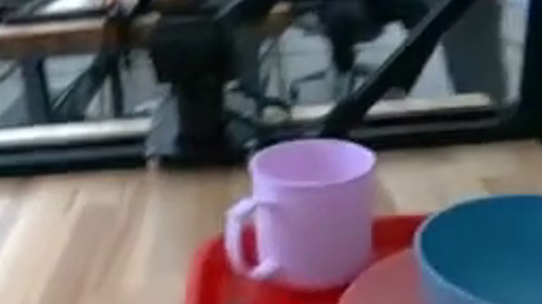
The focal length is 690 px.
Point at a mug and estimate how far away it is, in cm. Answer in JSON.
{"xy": [308, 205], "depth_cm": 45.0}
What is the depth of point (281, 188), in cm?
44.8
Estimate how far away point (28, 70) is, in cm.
172.8
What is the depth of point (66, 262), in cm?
57.7
